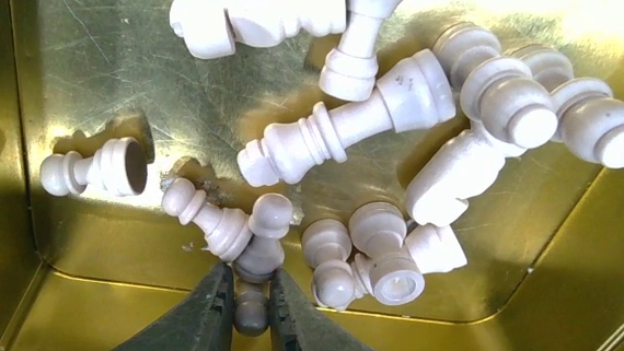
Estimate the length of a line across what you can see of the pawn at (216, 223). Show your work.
Physical size: about 2.8 cm
Opposite edges: (171, 183), (244, 248)
Apparent size = sqrt((244 - 171)^2 + (248 - 183)^2) = 98 px
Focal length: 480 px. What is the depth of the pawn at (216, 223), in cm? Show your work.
Depth = focal length * physical size / apparent size = 480 * 2.8 / 98 = 13.7 cm
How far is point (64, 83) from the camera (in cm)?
12.3
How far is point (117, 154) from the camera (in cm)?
12.1
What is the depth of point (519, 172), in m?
0.14
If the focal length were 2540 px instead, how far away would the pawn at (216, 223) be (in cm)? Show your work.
Depth = focal length * physical size / apparent size = 2540 * 2.8 / 98 = 72.6 cm
